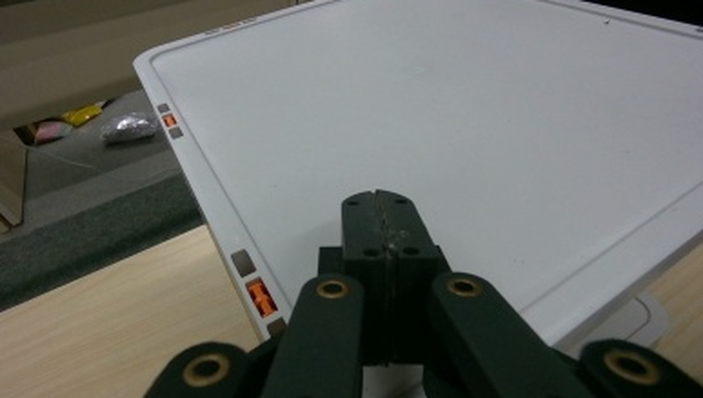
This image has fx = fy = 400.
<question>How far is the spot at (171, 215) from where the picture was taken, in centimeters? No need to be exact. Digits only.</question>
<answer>129</answer>
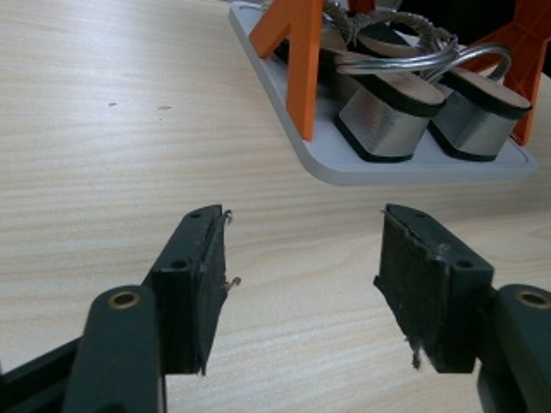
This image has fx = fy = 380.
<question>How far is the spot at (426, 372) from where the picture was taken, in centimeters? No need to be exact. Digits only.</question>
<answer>18</answer>
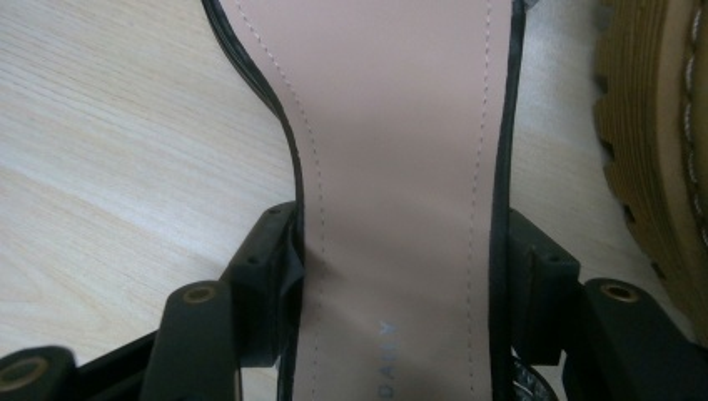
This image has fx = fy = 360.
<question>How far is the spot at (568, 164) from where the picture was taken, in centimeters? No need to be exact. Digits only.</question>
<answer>11</answer>
